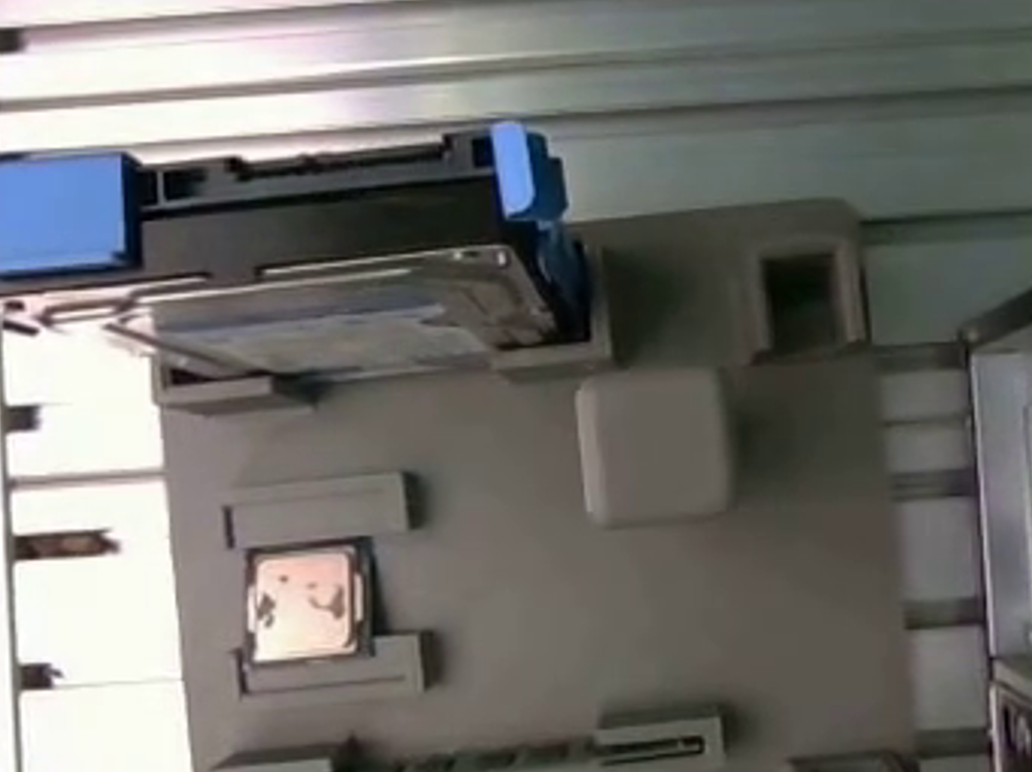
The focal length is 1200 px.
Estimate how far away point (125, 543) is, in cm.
36.7
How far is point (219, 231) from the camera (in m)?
0.216
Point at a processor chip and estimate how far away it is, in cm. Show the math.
Location: (304, 594)
Endpoints: (249, 603), (367, 603)
Size in pixels = 367 − 249 = 118 px
Physical size ≈ 3.5 cm
Depth = focal length × physical size / size in pixels = 1200 × 3.5 / 118 = 35.6 cm
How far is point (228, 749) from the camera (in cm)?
35.7
